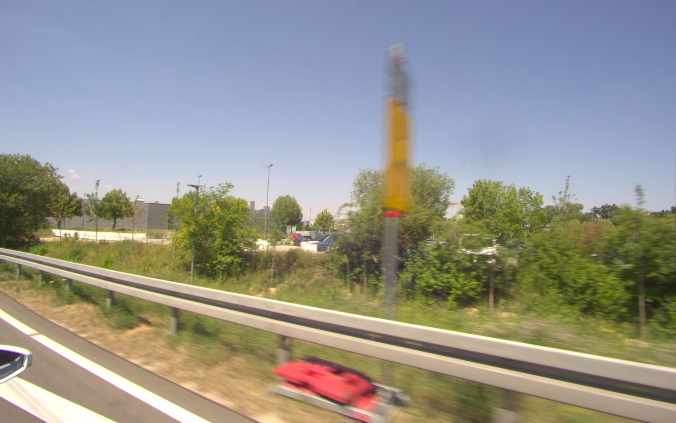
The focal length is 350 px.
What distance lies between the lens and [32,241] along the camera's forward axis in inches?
1117

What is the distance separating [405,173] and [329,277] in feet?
44.2

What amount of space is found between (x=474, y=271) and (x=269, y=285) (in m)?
9.50

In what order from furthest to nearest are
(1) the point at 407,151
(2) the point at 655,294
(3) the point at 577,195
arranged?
(3) the point at 577,195
(2) the point at 655,294
(1) the point at 407,151

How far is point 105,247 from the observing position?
80.0 feet

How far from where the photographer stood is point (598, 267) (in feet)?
35.5

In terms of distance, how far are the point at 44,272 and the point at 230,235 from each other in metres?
10.4

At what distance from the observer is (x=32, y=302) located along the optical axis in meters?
6.57

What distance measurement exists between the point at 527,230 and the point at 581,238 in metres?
37.3

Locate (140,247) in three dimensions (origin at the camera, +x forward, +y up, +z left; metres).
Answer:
(22.58, -1.84, 12.94)

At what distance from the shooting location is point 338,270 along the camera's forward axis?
52.5 feet

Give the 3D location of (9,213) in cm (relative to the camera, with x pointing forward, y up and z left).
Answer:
(2710, 35, 2580)

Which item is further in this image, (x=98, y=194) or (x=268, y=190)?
(x=268, y=190)

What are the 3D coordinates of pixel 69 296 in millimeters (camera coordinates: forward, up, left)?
(6500, -1430, 5065)

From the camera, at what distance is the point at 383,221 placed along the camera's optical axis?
14.0 metres

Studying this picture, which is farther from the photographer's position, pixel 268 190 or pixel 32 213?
pixel 268 190

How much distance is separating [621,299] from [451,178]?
20913mm

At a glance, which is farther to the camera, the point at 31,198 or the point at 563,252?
the point at 31,198

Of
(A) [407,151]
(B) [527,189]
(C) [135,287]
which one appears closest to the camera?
(A) [407,151]

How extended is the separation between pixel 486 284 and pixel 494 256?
1.45 m

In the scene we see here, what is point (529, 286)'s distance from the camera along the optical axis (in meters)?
12.6

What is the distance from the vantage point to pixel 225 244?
18581mm

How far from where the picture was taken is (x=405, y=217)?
9.45 feet
